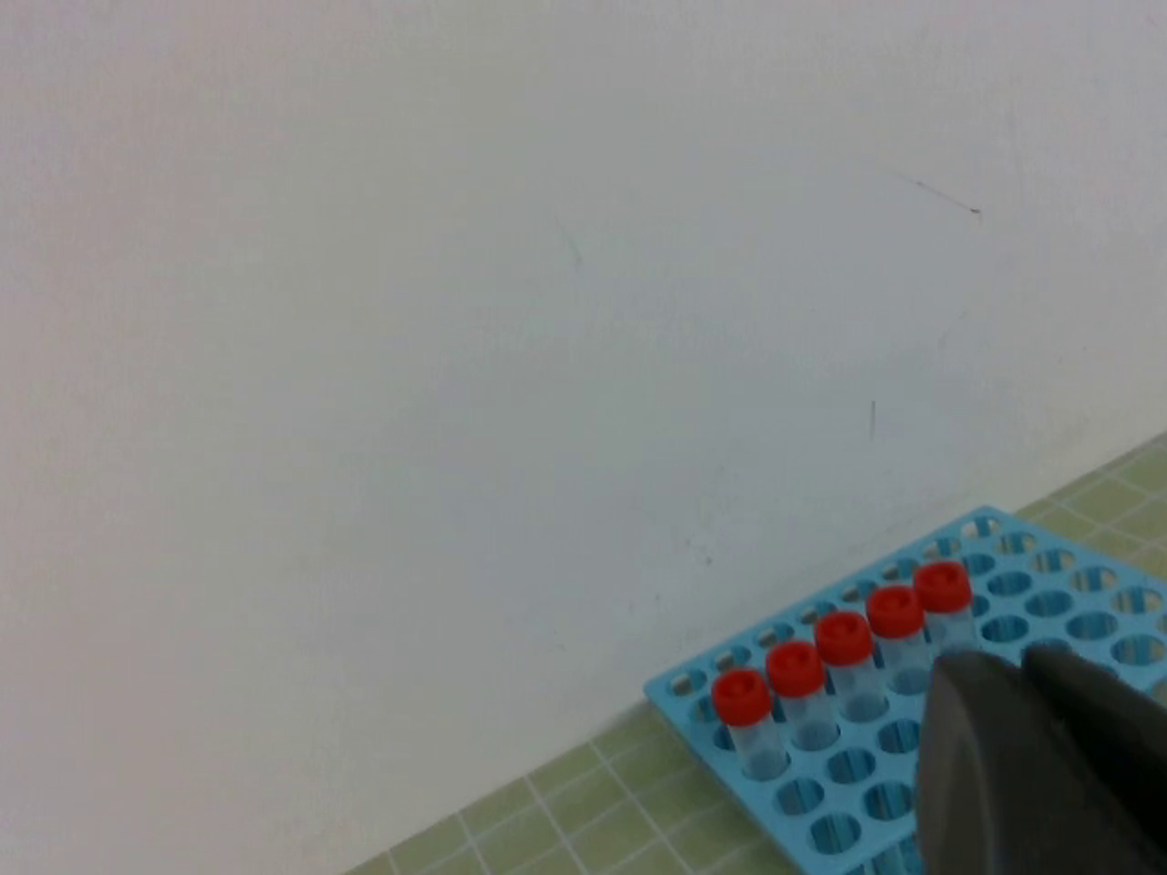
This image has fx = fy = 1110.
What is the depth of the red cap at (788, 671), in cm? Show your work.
True span ≈ 2.8 cm
Edge pixels: (770, 678), (821, 661)
Span in the image = √((821 - 770)² + (678 - 661)²) = 54 px
Depth = focal length · true span / span in the image = 1110 · 2.8 / 54 = 57.6 cm
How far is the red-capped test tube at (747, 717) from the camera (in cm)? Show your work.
True span ≈ 6.4 cm
Edge pixels: (732, 672), (768, 779)
Span in the image = √((768 - 732)² + (779 - 672)²) = 113 px
Depth = focal length · true span / span in the image = 1110 · 6.4 / 113 = 62.9 cm
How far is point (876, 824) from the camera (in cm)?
55.6
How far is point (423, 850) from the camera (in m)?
0.737
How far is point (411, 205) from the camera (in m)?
0.620
